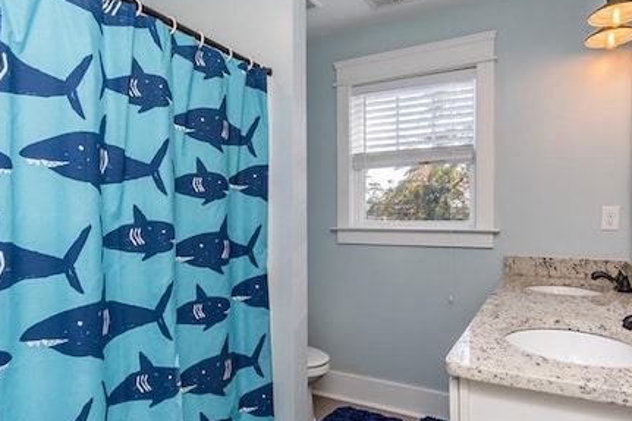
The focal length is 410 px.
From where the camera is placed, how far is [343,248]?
2.67m

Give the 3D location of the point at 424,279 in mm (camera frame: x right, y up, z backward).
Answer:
(647, -413, -2408)

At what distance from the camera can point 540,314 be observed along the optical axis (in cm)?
136

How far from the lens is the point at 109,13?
118 cm

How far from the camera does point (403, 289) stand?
2.47m

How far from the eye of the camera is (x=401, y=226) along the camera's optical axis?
98.7 inches

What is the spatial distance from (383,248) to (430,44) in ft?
4.06

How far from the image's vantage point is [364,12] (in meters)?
2.44

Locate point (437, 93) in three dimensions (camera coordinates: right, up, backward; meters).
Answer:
(0.73, 0.70, -2.45)

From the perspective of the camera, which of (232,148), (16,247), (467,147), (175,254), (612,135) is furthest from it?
(467,147)

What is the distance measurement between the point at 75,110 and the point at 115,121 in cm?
12

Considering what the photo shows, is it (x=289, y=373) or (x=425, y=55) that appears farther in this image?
(x=425, y=55)

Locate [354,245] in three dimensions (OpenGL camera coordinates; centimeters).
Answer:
(25, -23, -263)

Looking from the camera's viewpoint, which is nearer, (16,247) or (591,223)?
(16,247)

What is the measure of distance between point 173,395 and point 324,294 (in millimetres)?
1561

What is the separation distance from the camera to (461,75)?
237cm

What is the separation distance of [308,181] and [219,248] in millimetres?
1363

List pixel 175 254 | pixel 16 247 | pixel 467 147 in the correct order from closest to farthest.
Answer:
1. pixel 16 247
2. pixel 175 254
3. pixel 467 147

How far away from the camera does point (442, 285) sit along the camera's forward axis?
235cm

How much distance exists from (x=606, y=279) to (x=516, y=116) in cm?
93

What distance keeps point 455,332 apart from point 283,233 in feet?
4.05

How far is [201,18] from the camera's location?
2023 millimetres
